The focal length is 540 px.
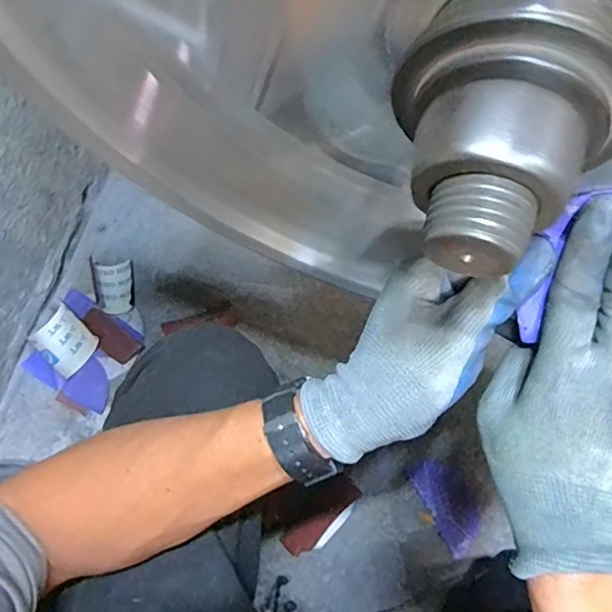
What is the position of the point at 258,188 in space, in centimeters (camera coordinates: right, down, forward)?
(-3.8, -9.3, 42.9)

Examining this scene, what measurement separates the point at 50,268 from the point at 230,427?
2.104 feet

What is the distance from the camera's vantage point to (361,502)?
800 mm

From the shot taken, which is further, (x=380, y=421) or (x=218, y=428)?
(x=218, y=428)

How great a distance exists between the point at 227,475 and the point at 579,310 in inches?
8.50

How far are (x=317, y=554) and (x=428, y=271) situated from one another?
2.007 feet

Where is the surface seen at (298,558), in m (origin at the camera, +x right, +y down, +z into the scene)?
(-0.011, 0.358, 0.766)

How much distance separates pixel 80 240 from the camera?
2.964ft

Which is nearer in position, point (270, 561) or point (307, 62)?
point (307, 62)

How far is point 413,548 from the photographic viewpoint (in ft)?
2.564

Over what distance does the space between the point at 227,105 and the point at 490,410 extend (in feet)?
0.903

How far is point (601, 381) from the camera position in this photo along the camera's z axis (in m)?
0.268

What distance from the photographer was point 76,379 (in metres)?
0.834

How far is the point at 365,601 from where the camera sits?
0.761 metres

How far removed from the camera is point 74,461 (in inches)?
13.66

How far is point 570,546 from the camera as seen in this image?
270 millimetres

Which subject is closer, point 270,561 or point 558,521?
point 558,521

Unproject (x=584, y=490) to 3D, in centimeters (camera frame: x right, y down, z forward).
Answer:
(13.9, 9.2, 27.0)

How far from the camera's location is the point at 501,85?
180mm

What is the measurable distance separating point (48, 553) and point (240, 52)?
1.150 feet

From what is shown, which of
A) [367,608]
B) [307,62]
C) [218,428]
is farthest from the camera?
[367,608]

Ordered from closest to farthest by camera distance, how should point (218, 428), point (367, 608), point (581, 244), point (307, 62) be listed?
point (581, 244) → point (218, 428) → point (307, 62) → point (367, 608)

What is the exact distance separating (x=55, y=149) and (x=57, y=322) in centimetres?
26.2
